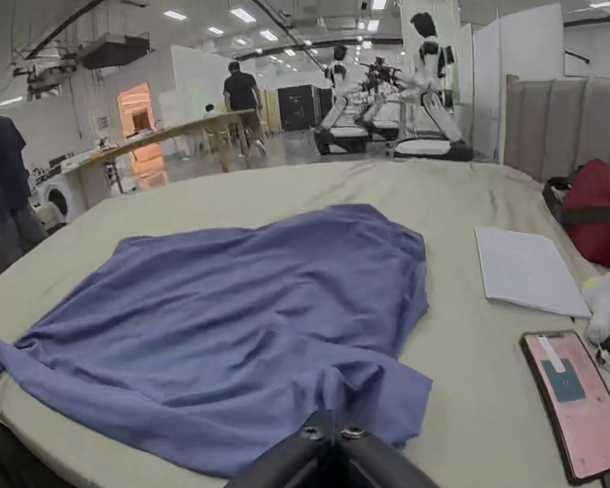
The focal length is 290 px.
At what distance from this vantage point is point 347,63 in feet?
10.948

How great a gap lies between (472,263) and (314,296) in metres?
0.231

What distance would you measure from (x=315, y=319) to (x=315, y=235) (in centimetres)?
16.9

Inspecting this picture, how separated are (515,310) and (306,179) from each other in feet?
2.407

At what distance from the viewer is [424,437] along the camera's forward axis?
168 mm

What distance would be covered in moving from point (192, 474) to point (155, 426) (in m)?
0.056

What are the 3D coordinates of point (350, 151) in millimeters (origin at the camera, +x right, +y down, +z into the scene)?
(595, -1282, 3800)

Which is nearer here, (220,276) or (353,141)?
(220,276)

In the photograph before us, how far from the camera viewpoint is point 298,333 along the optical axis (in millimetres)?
277

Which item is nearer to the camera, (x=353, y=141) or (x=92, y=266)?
(x=92, y=266)

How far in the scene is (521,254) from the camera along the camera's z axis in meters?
0.362

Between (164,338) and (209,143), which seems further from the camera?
(209,143)

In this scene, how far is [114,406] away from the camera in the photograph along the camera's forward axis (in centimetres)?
21.0

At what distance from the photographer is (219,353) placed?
27.6 cm

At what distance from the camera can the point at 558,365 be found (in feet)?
0.604

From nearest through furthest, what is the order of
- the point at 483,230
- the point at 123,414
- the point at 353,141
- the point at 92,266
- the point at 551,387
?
1. the point at 551,387
2. the point at 123,414
3. the point at 483,230
4. the point at 92,266
5. the point at 353,141

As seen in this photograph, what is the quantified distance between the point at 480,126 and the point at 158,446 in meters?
4.111

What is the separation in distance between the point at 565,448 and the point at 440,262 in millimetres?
289

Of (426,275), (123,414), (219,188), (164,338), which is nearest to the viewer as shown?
(123,414)

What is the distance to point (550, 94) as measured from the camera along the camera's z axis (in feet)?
1.830

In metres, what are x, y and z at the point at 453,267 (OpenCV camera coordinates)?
(0.204, 0.028, 0.361)

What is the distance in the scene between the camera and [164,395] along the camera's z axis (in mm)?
228

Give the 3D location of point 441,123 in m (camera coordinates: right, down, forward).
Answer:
(1.152, -1.103, 2.218)
